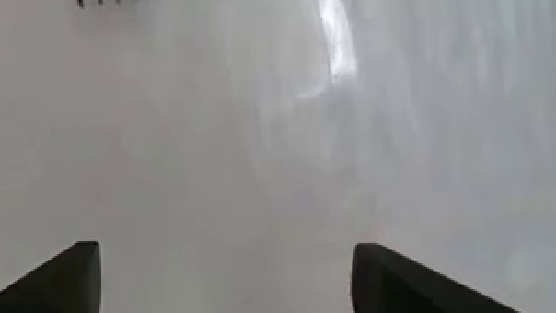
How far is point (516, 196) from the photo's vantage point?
21.1 centimetres

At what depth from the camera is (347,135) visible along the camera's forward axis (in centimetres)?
20.3

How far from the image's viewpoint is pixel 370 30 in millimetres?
202

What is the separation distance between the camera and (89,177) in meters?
0.19

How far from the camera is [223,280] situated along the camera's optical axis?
20.1 centimetres

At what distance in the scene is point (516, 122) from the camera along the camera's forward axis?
210 millimetres

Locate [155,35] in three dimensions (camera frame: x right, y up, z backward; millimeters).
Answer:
(-41, 40, -194)

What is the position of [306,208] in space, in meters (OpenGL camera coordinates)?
(0.008, -0.018, -0.203)

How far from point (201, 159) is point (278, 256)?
0.04 m

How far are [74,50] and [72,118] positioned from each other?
0.02 metres

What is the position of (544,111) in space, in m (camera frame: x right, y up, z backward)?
(0.084, 0.014, -0.211)

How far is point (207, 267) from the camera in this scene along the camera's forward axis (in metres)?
0.20

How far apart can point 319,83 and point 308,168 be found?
0.092 feet

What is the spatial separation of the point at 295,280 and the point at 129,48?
0.312 feet

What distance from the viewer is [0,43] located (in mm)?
187

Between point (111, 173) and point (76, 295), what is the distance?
117 mm

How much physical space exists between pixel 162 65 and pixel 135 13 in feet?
0.06

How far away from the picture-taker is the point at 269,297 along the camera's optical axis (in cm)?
20.3
